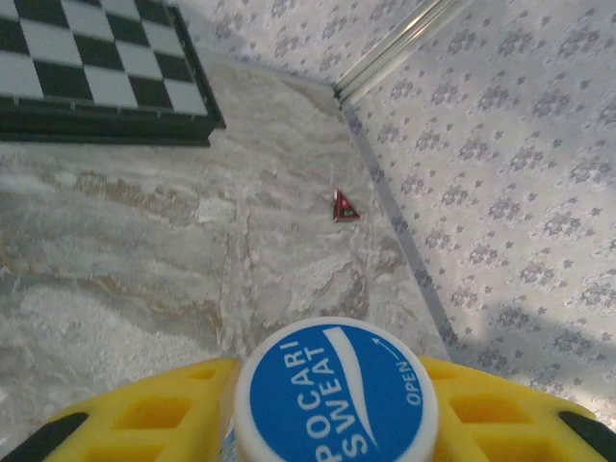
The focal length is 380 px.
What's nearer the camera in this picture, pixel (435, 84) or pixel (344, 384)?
pixel (344, 384)
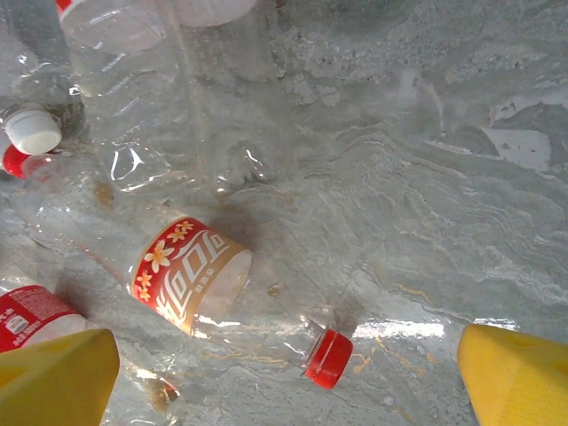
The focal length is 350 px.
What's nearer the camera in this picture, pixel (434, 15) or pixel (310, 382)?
pixel (434, 15)
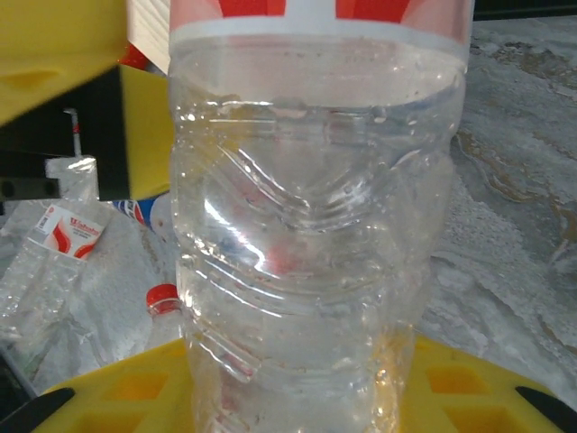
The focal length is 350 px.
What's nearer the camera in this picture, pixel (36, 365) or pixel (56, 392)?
pixel (56, 392)
